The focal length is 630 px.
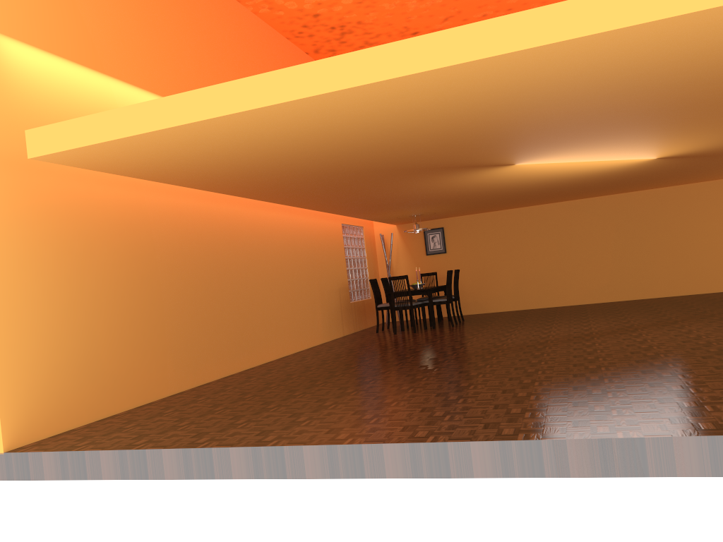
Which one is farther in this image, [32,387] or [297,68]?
[32,387]

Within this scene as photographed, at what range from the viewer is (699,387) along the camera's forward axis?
11.2 ft

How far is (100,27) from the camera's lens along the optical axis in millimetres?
5012

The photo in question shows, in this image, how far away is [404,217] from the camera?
9.96 metres

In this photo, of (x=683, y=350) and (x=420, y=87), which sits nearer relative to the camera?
(x=420, y=87)

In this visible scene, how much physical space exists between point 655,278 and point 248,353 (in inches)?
264

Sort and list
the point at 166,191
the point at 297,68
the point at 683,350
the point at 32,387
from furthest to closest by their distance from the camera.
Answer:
the point at 166,191 > the point at 683,350 > the point at 32,387 > the point at 297,68

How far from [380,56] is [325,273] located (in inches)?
239

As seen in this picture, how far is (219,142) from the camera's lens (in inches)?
149

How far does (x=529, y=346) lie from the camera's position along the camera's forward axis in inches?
230

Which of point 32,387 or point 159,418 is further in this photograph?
point 159,418

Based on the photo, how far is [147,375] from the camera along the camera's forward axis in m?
5.08

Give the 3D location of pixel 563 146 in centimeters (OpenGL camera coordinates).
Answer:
(169, 104, -523)

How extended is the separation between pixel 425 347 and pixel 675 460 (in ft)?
13.7

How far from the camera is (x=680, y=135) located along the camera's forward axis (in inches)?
210

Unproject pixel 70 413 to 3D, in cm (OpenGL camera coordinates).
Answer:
(-199, -98, -428)

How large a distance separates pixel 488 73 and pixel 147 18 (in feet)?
12.6

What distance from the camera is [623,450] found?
2.65m

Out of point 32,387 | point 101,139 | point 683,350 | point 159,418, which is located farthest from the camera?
point 683,350

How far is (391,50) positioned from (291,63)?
6.04 meters

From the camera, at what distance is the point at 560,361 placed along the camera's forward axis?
4798mm

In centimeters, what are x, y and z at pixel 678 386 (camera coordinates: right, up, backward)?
(177, -65, -350)

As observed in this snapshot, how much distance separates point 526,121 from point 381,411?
211 cm
